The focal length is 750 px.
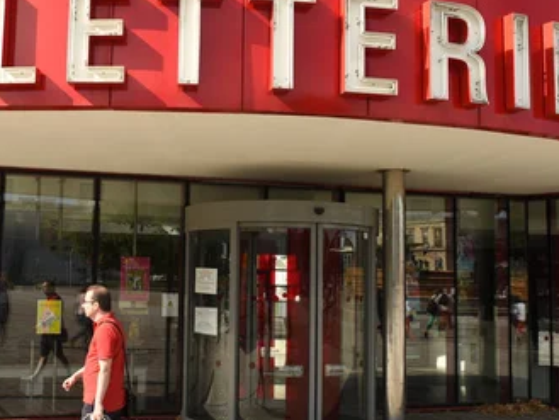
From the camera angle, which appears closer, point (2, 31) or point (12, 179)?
point (2, 31)

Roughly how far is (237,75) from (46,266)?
4.56 metres

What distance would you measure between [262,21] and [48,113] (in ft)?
6.18

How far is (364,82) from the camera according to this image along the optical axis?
6038 millimetres

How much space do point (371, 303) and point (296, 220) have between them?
1.46m

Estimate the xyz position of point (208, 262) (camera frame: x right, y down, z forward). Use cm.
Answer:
(-84, 62, 879)

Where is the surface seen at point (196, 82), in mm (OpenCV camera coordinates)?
(-645, -986, 5750)

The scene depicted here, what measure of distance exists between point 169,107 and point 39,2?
4.48ft

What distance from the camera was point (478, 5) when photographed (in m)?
6.68

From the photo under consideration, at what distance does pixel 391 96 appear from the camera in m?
6.14

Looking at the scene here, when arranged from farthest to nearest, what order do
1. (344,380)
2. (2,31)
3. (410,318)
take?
(410,318), (344,380), (2,31)

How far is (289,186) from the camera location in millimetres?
10206

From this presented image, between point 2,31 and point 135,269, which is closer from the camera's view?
point 2,31

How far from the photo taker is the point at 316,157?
8.11m

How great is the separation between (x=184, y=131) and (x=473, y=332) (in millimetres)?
6085

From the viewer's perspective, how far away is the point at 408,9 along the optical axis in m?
6.36

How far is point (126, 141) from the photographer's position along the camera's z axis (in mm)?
7266

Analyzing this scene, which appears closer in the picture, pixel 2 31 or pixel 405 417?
pixel 2 31

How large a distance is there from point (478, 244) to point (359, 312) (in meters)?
3.08

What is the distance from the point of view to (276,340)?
27.6 feet

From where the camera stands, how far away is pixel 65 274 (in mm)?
9302

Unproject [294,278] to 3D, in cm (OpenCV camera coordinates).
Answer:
(16, 75, 841)

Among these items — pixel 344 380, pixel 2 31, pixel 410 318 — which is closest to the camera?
pixel 2 31
